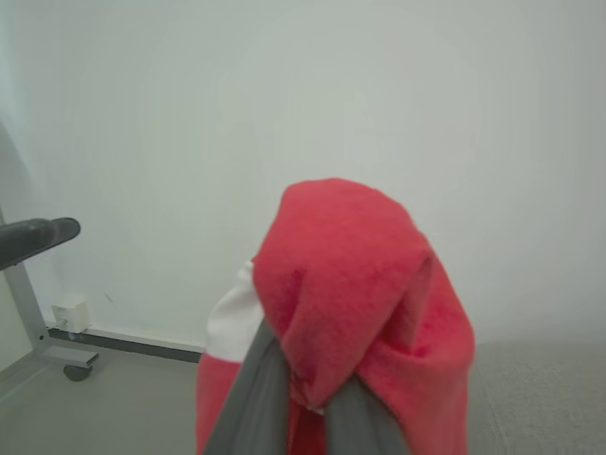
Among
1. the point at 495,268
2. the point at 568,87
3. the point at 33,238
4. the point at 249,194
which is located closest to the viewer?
the point at 33,238

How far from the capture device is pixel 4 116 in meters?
0.821

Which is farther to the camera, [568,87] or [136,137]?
[136,137]

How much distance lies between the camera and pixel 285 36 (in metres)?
0.583

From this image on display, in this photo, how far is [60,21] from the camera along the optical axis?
699 millimetres

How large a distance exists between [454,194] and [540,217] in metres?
0.156

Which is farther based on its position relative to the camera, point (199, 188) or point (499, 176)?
point (199, 188)

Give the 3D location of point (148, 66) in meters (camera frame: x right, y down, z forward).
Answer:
(-0.325, -0.339, 0.672)

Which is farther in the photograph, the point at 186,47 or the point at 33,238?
the point at 186,47

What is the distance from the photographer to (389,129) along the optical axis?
0.574 m

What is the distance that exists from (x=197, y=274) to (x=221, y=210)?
0.193 meters

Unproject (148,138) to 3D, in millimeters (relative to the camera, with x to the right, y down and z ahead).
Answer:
(-353, -200, 719)

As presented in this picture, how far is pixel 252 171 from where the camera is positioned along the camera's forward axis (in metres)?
0.669

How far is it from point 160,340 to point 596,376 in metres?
0.952

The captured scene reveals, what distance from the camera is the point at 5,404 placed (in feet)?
2.401

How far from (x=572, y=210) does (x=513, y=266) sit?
0.138m

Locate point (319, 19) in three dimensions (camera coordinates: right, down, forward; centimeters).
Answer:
(2.9, -36.3, 56.0)

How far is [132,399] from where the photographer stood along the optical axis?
2.445ft

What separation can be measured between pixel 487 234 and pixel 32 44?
3.590 feet

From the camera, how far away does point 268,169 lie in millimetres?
659

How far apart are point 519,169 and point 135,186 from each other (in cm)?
82.2

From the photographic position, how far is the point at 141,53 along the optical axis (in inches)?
26.39

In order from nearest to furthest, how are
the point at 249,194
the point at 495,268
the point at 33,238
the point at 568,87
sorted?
the point at 33,238
the point at 568,87
the point at 495,268
the point at 249,194
